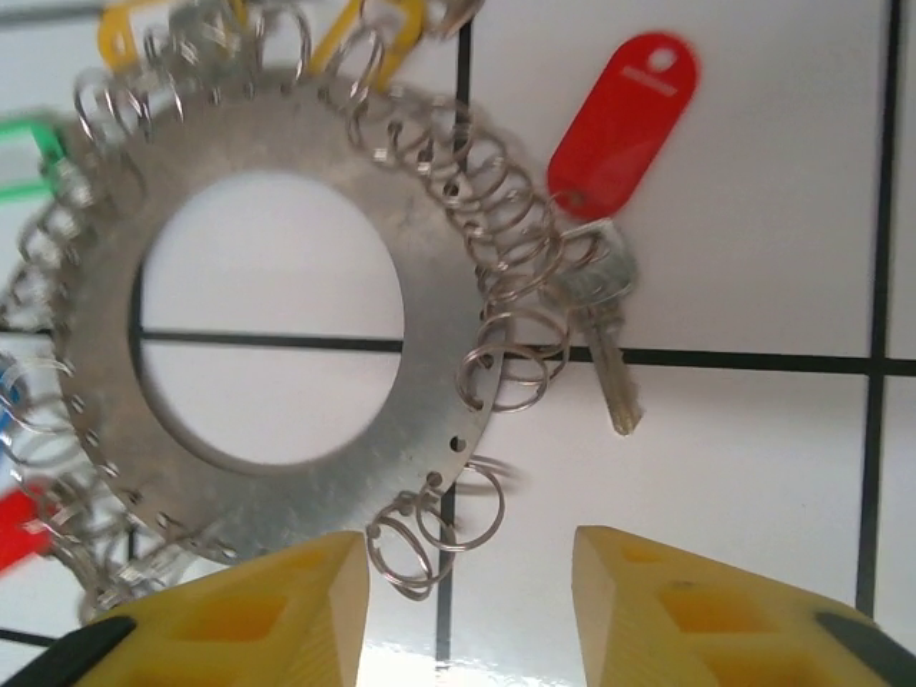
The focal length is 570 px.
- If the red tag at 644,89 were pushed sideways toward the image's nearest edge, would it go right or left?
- Right
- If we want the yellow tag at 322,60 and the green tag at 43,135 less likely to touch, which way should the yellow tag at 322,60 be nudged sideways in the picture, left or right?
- Right
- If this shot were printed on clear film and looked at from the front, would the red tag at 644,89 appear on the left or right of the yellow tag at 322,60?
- Right
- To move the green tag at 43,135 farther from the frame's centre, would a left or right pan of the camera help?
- Right
